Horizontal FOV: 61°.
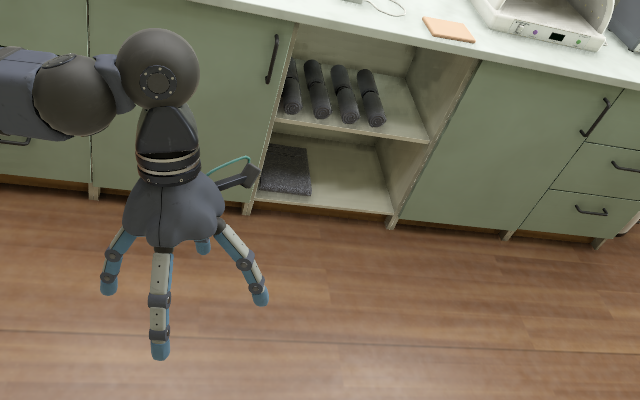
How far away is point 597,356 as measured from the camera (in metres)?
2.052

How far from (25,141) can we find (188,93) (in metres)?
1.442

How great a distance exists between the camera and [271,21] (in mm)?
1517

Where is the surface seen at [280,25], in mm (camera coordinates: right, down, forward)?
(-112, -493, 1528)

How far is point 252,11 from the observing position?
1.469 meters

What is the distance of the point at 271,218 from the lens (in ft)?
6.929

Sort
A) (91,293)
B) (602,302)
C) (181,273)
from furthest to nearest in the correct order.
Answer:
(602,302) → (181,273) → (91,293)

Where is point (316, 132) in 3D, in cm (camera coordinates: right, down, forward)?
(-1.5, -29.6, 237.0)

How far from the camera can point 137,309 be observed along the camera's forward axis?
168.0cm

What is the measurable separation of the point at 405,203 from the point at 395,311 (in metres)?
0.433

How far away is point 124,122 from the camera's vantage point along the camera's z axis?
5.569 feet

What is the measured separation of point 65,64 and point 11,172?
1567 millimetres

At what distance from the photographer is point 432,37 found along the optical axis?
5.285 feet

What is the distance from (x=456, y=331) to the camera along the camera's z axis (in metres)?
1.956

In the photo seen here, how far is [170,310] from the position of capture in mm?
1708

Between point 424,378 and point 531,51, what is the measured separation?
3.669 feet

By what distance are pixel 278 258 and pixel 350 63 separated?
820 mm

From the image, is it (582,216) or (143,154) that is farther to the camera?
(582,216)

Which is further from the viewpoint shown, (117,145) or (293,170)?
(293,170)

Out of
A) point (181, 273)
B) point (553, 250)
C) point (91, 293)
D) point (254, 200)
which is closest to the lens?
point (91, 293)

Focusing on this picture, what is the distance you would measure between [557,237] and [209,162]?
1629 millimetres

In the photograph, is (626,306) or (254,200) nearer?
(254,200)

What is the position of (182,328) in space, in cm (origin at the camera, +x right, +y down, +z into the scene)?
(-42.6, 39.8, 167.5)
